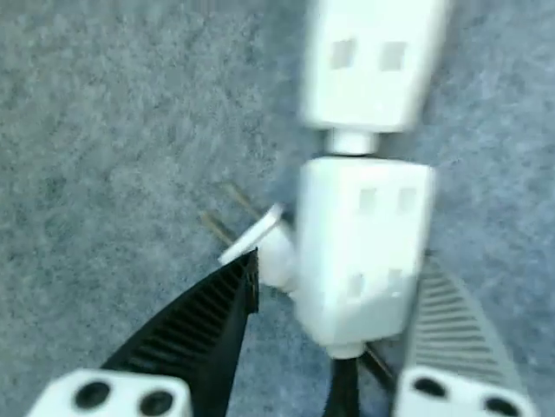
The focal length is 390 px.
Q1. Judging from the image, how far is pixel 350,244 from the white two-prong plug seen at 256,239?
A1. Roughly 32 millimetres.

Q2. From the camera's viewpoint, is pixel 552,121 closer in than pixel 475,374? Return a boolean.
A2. False

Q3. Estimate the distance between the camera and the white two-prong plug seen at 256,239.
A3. Roughly 119 millimetres.

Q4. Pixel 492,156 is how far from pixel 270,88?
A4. Roughly 65 millimetres.

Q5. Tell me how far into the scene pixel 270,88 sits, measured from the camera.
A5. Roughly 117 millimetres.

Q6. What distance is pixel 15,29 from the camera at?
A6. Roughly 129 millimetres.

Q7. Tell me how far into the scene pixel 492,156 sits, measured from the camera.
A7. Roughly 108 millimetres.

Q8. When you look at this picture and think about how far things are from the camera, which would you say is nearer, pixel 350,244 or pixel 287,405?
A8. Pixel 350,244.

